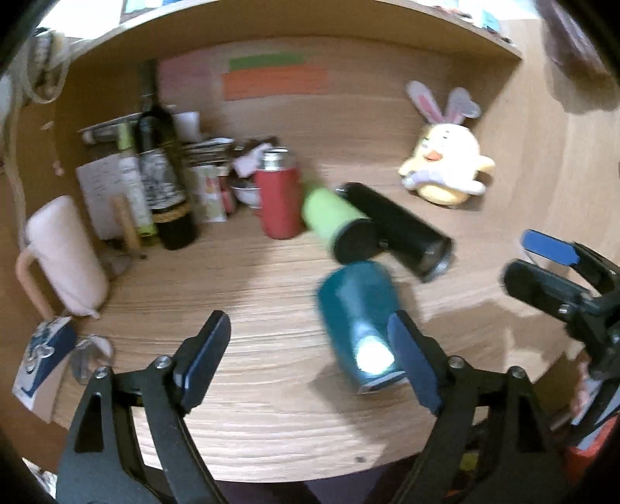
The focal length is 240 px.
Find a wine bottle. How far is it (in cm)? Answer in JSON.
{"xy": [155, 135], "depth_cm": 24.4}
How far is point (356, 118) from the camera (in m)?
0.445
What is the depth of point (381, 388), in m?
0.162
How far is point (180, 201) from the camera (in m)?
0.309
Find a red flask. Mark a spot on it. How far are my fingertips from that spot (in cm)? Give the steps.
Where the fingertips would meet: at (309, 312), depth ≈ 13.1 cm
Red flask: at (278, 181), depth ≈ 30.0 cm
Forward = object depth − fingertip depth = 30.0 − 13.1 = 16.9 cm
Right of the fingertips ≈ -4.0 cm
Down from the fingertips ≈ -12.5 cm
Straight-line distance = √(forward² + right² + down²) = √(16.9² + (-4.0)² + (-12.5)²) = 21.4 cm
